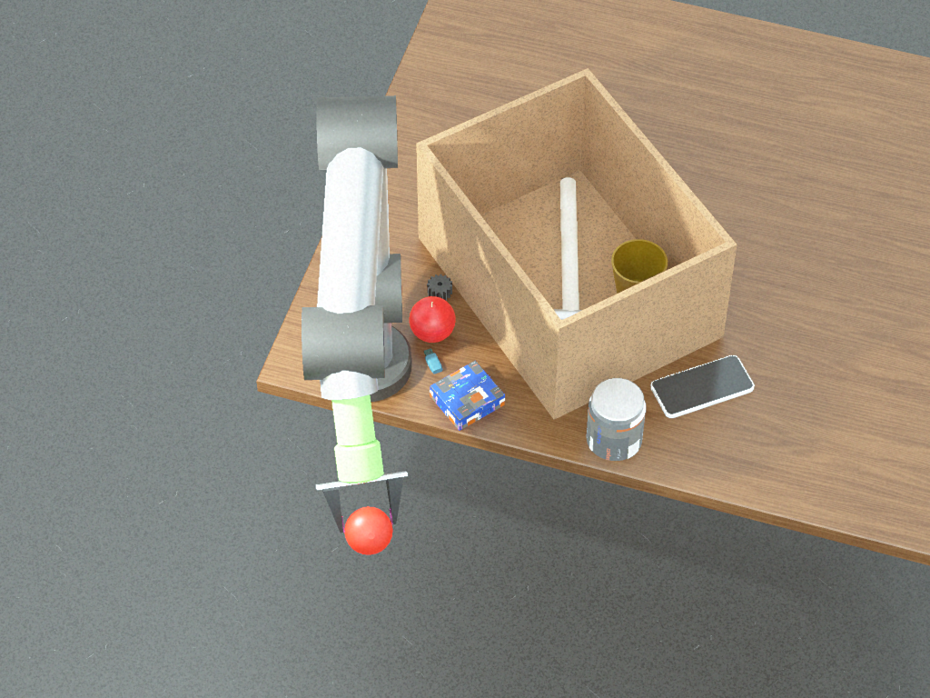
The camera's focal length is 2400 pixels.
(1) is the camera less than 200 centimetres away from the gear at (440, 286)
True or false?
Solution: False
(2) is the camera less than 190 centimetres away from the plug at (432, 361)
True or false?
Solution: False
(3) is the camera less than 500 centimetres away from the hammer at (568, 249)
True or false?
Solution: True
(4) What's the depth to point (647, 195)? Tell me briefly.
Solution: Approximately 361 centimetres.
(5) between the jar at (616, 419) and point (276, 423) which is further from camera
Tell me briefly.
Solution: Probably point (276, 423).
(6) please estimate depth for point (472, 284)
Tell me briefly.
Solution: Depth: 359 centimetres.
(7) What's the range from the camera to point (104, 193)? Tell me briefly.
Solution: It's 461 centimetres away.
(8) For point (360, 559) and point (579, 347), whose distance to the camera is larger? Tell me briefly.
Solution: Point (360, 559), by depth.
